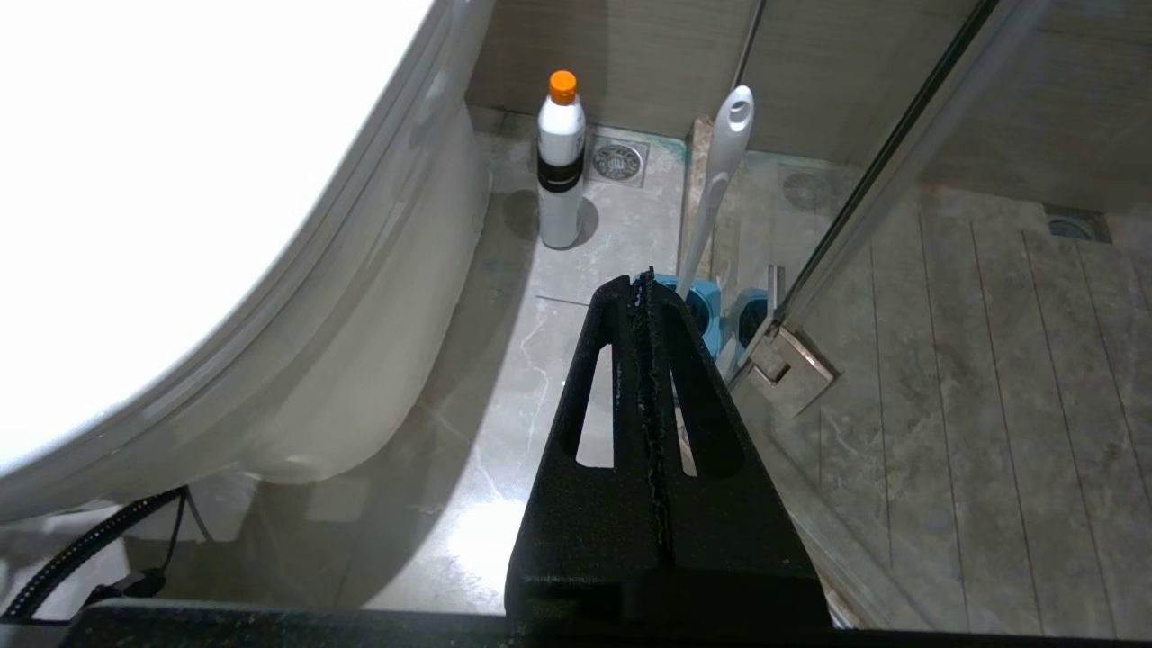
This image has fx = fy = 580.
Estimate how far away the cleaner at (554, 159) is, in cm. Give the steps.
Real size ≈ 5.6 cm
Edge pixels: (536, 159), (583, 159)
Apparent size = 583 − 536 = 47 px
Distance = focal length × real size ÷ apparent size = 580 × 5.6 ÷ 47 = 69.1 cm
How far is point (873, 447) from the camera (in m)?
0.667
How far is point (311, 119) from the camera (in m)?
0.372
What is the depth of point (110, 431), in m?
0.291
